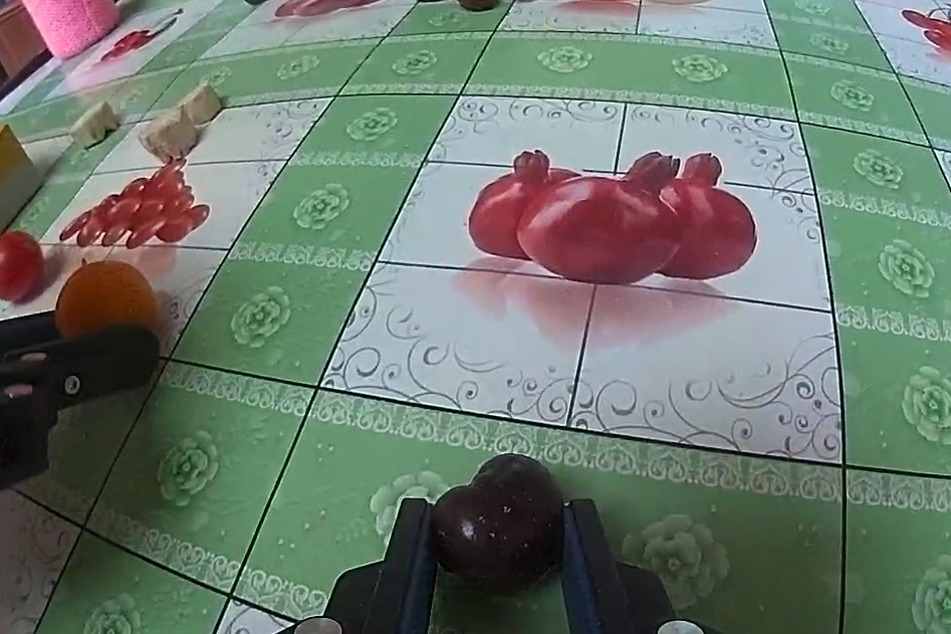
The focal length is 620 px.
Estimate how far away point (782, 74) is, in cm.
22.0
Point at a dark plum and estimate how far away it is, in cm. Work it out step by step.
Pixel: (496, 523)
Opposite edges: (445, 569), (558, 488)
Size in pixels = √((558 - 445)² + (569 - 488)²) = 139 px
Physical size ≈ 2.7 cm
Depth = focal length · physical size / size in pixels = 620 · 2.7 / 139 = 12.0 cm
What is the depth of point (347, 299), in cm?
17.8
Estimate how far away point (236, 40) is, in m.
0.33
